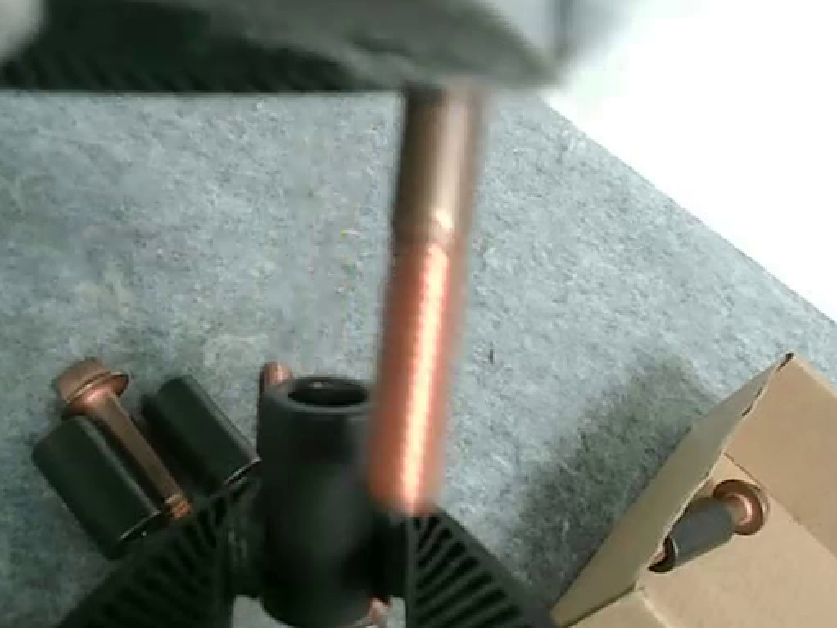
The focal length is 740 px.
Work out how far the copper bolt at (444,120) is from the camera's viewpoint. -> 74 millimetres
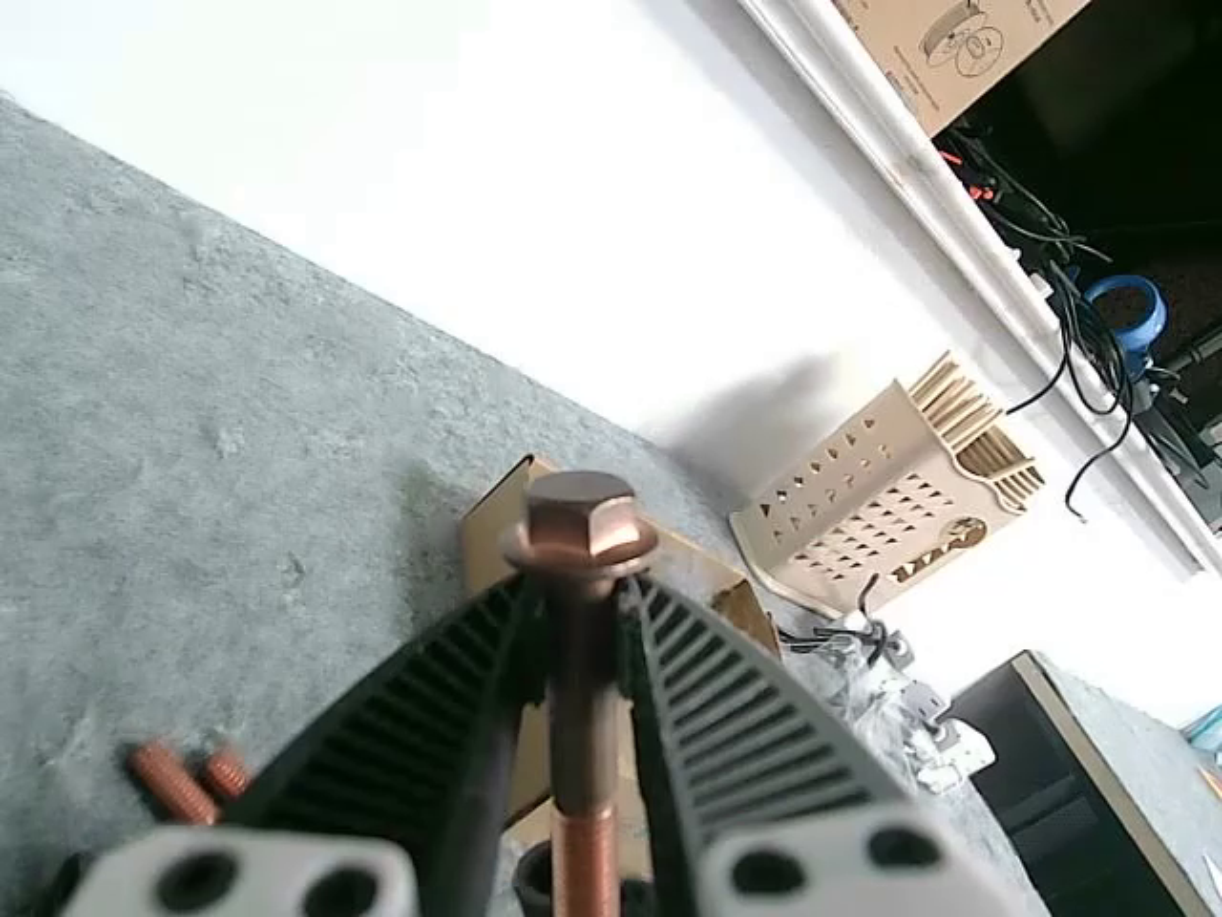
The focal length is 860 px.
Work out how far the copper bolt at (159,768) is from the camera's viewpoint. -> 208 millimetres
